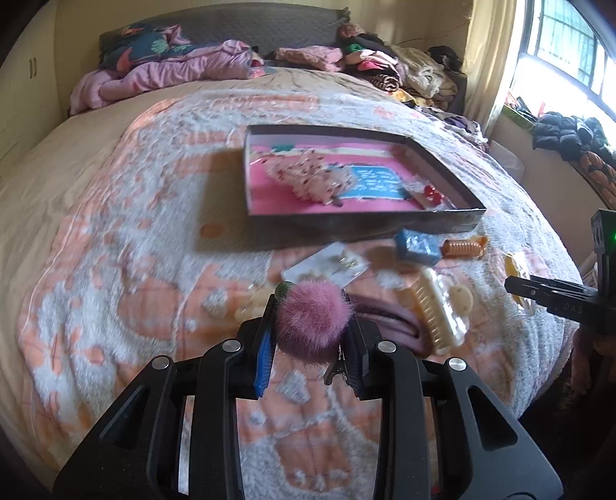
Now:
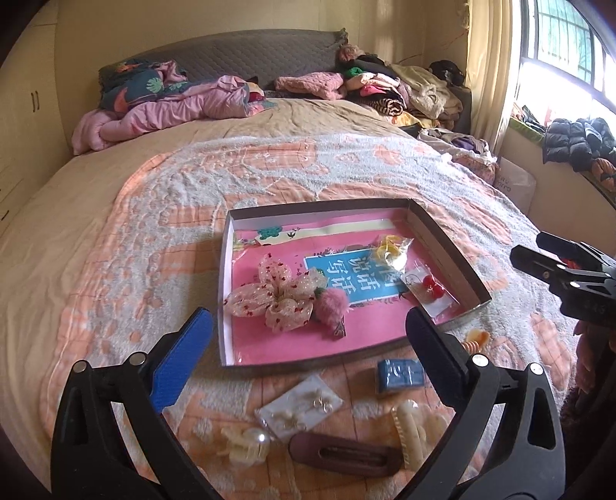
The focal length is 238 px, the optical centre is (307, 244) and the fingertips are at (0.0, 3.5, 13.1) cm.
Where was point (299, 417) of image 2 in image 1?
[326, 276]
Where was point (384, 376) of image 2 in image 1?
[403, 242]
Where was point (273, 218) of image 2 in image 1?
[288, 136]
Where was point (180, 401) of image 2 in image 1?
[192, 273]
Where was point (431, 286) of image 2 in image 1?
[432, 193]
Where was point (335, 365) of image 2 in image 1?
[353, 241]
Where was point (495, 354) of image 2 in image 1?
[495, 261]
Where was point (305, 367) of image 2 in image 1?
[326, 231]
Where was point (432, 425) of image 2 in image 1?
[455, 299]
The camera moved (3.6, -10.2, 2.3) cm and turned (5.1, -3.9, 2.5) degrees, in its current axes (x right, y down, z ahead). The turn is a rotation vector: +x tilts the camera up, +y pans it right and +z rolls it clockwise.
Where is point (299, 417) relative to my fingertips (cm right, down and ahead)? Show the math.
In image 1: (326, 276)
Lens distortion: too large to triangulate
Depth ≈ 15.9 cm
Right of the camera ≈ -0.7 cm
Down from the camera ≈ 14.3 cm
Offset = (right, down, depth) - fingertips = (-0.7, 14.3, 15.9) - (0.0, 3.5, 13.1) = (-0.7, 10.8, 2.8) cm
If I closed now, would that point be between the fingertips? no
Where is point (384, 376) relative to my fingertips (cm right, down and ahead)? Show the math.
In image 1: (403, 242)
Lens distortion: too large to triangulate
Depth ≈ 17.4 cm
Right of the camera ≈ 6.6 cm
Down from the camera ≈ 11.3 cm
Offset = (right, down, depth) - fingertips = (6.6, 11.3, 17.4) - (0.0, 3.5, 13.1) = (6.6, 7.8, 4.3) cm
If I closed now, would that point be between the fingertips? no
